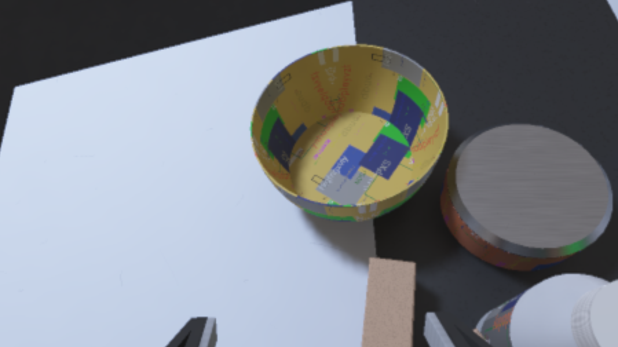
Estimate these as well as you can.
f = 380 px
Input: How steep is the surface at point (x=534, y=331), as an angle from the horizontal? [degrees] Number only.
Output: 62
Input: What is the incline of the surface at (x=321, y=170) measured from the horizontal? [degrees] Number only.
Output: 0
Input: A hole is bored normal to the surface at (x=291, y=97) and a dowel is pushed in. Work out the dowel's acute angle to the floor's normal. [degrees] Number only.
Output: 78
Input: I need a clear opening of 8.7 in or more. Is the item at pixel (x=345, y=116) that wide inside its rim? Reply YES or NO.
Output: NO
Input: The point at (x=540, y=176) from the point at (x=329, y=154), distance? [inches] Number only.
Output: 5.1
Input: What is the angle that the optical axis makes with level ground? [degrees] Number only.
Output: 61
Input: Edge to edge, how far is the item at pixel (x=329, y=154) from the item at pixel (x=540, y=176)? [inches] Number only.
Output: 0.4
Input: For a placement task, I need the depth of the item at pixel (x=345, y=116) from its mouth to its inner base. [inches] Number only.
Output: 2.1
